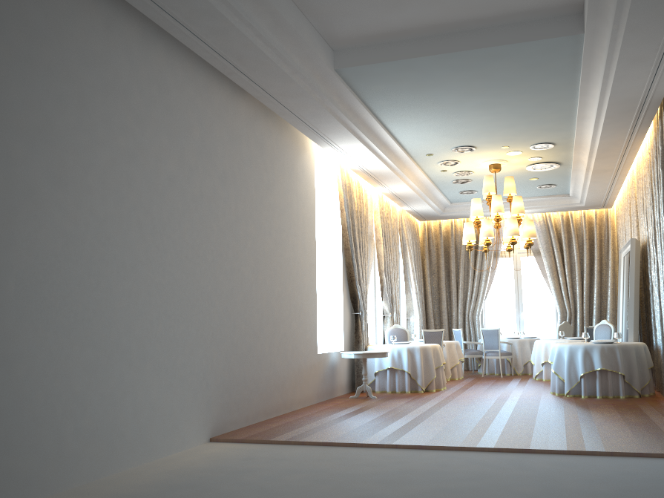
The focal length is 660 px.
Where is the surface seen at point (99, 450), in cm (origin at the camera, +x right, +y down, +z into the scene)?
(-193, 168, 552)

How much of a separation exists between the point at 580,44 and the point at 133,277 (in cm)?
550

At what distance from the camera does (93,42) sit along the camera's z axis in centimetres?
573

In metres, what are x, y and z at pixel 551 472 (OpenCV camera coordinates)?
(1.79, 1.82, 5.31)

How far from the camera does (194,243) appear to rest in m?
7.12

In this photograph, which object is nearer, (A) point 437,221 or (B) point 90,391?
(B) point 90,391

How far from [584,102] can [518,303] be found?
908 centimetres

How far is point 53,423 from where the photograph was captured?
16.5ft

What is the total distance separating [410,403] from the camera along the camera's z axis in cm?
1007

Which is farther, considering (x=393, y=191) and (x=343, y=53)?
(x=393, y=191)

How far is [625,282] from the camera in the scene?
503 inches

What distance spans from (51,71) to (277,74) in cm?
287

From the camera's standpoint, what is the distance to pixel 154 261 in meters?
6.41

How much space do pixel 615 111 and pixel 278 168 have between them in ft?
15.6

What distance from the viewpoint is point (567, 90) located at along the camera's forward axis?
888 cm

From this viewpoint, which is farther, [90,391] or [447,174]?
[447,174]

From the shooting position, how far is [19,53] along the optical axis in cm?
493

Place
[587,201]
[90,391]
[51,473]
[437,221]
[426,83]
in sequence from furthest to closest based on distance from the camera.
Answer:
[437,221] > [587,201] > [426,83] > [90,391] > [51,473]

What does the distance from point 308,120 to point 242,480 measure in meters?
5.38

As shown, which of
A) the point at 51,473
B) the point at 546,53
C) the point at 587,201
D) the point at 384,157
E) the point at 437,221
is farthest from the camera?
the point at 437,221

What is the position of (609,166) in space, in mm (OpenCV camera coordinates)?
(5175, -1536, 12143)

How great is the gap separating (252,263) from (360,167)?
13.6 ft

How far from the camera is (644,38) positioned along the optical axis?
22.0 ft
